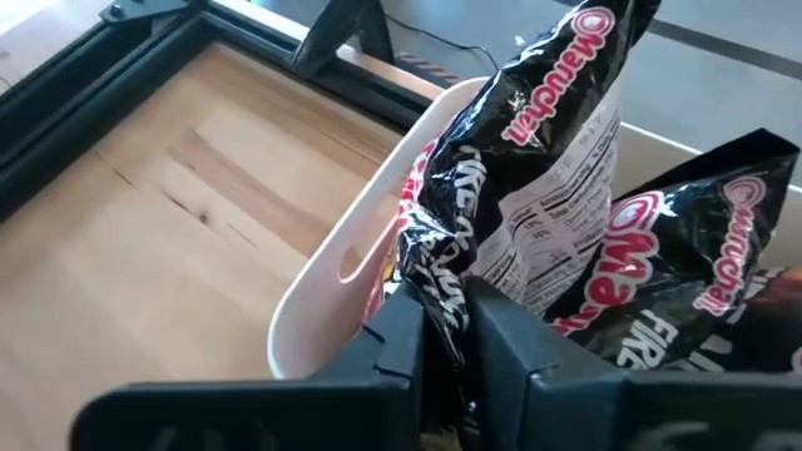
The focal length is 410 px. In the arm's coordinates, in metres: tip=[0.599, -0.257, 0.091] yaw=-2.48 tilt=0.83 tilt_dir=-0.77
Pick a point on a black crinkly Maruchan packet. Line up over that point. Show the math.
Black crinkly Maruchan packet: at (526, 213)
Spot straight below the gripper: (447, 294)
Offset right in the image ≈ 0.022 m
Offset up in the image ≈ 0.017 m
Image right, in the arm's axes = (cos(yaw), sin(yaw)) = (cos(-2.48), sin(-2.48)) = (-0.789, -0.614)
Image up, in the arm's axes = (-sin(yaw), cos(yaw)) = (0.614, -0.789)
Move = offset right × image right + offset up × image up = 0.022 × (-0.789, -0.614) + 0.017 × (0.614, -0.789) = (-0.007, -0.027) m
Goal = tip + move = (0.599, -0.257) + (-0.007, -0.027) = (0.592, -0.284) m
Distance to move = √((-0.007)² + (-0.027)²) = 0.028 m
Lined up already (within 0.02 m)? 0.028 ≥ 0.02, so no
